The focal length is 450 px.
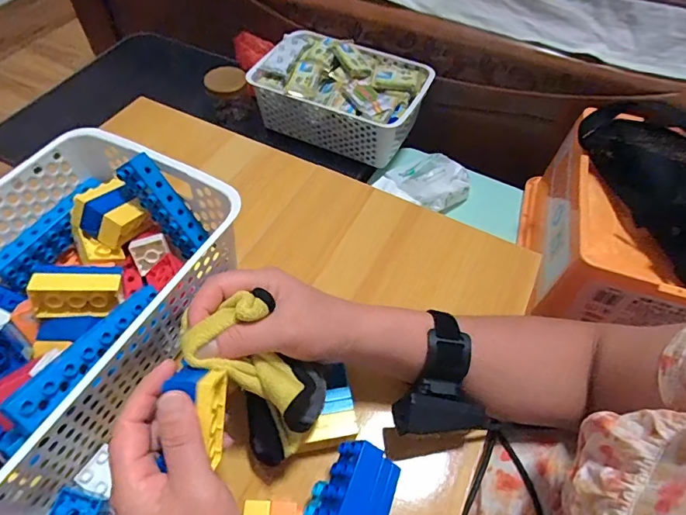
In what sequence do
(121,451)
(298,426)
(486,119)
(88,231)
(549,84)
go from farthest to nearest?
(486,119) → (549,84) → (88,231) → (298,426) → (121,451)

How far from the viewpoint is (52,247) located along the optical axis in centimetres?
43.8

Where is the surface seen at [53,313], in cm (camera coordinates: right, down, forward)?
(-23.5, 4.6, 36.7)

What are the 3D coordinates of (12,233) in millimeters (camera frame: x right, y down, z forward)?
(-307, -23, 419)

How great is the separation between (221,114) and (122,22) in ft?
1.666

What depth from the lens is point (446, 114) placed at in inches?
39.49

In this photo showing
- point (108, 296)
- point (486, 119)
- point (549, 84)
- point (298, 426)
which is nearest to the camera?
point (298, 426)

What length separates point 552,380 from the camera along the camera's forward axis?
376 millimetres

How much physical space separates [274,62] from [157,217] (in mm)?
523

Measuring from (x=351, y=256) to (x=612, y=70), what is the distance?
0.643 m

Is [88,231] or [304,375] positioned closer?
[304,375]

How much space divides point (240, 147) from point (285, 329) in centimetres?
35.9

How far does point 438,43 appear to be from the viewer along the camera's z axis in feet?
2.886

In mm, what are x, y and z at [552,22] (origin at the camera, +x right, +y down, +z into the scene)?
(375, -422, 809)

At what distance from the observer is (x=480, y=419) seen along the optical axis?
0.370 metres

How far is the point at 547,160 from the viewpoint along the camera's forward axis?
3.340 feet

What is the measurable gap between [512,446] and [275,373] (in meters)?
0.244

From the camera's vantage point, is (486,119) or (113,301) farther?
(486,119)

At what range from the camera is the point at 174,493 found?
0.841 ft

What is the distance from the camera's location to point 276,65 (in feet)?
2.768

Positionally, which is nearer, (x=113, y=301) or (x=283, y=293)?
(x=283, y=293)

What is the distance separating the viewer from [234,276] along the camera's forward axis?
0.329 m

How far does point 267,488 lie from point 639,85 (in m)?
0.885
